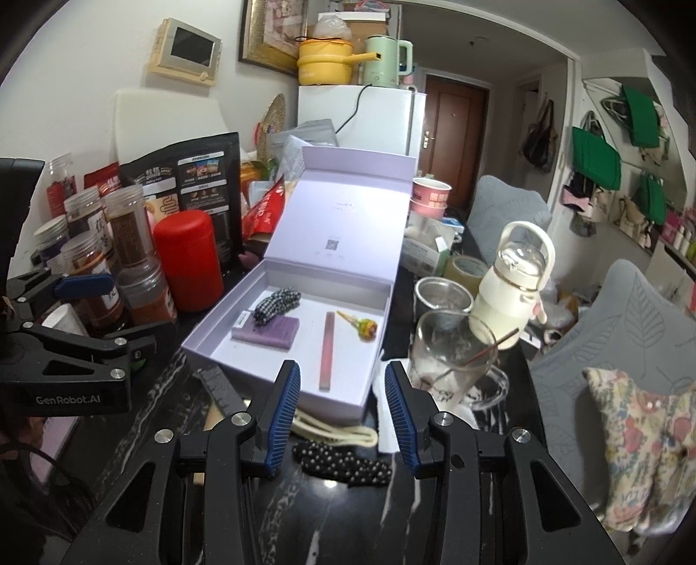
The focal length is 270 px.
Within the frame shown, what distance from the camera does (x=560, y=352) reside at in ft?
1.379

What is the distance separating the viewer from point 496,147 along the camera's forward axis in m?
2.516

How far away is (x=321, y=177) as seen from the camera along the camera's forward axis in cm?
49.6

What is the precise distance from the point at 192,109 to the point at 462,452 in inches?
30.10

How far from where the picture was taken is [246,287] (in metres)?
0.402

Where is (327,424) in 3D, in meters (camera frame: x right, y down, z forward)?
(-0.016, 0.136, 0.262)

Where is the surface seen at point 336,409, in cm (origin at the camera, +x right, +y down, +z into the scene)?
(-0.6, 11.0, 24.5)

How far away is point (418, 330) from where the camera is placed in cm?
24.7

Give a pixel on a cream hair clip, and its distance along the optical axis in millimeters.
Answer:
(335, 430), 248 millimeters

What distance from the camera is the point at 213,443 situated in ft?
0.219

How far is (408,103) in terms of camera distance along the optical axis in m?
0.804

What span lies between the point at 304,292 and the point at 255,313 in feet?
0.380

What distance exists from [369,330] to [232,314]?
20.1cm

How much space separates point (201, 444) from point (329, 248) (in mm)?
386

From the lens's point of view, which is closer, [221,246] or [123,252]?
[123,252]

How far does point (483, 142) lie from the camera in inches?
111.61

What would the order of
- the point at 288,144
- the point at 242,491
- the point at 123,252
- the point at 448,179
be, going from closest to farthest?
the point at 242,491
the point at 123,252
the point at 288,144
the point at 448,179

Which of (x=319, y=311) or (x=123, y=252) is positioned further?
(x=319, y=311)
